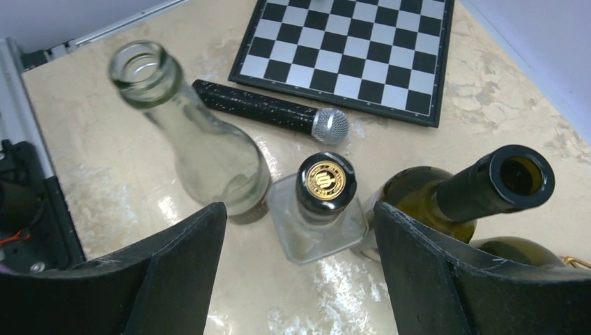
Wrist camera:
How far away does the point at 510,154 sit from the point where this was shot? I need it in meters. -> In this image, the depth of the point at 510,154 is roughly 0.132 m.
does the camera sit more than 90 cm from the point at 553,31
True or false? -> False
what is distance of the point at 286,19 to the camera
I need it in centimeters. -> Measured from the camera, the point at 286,19 is 48.4 cm away.
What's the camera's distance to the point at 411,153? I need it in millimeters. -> The range from the camera to the point at 411,153 is 441 mm.
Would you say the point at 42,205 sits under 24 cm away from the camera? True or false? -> False
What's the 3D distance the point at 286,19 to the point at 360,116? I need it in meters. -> The estimated distance from the point at 360,116 to the point at 286,19 is 0.198 m.
